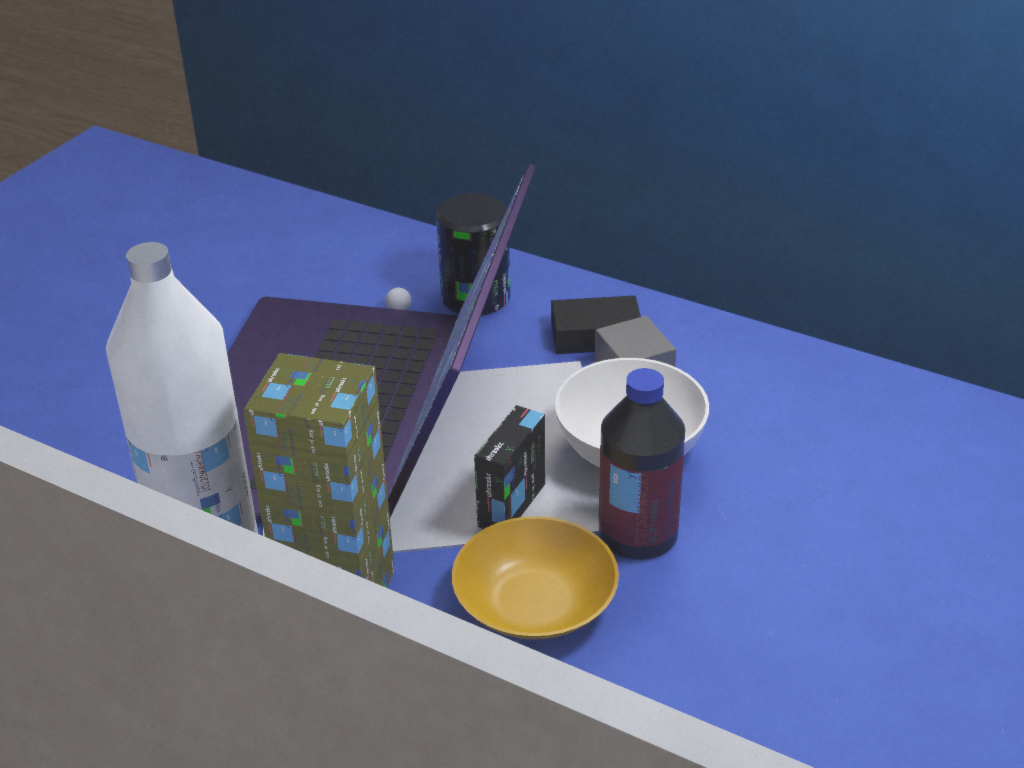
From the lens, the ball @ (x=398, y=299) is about 1517 mm away.
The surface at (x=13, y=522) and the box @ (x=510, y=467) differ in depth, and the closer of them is the surface at (x=13, y=522).
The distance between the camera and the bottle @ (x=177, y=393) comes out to 1086 mm.
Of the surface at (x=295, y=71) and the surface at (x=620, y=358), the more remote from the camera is the surface at (x=295, y=71).
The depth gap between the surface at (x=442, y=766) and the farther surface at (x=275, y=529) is 471 mm.
